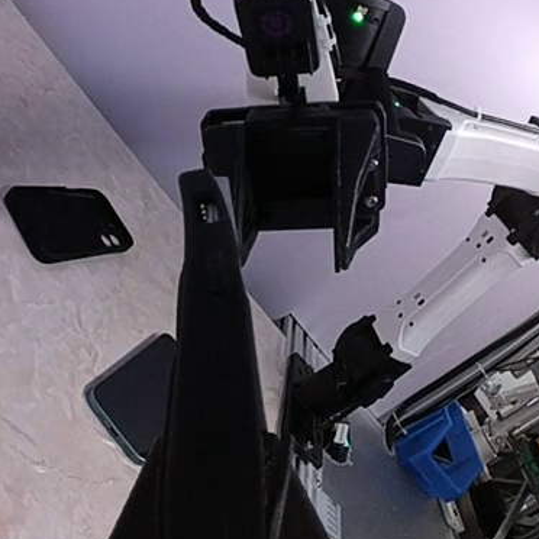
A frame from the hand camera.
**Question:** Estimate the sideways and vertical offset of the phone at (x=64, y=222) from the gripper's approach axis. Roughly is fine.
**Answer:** left by 13 cm, down by 14 cm

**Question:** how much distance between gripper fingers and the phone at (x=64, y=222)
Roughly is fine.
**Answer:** 40 cm

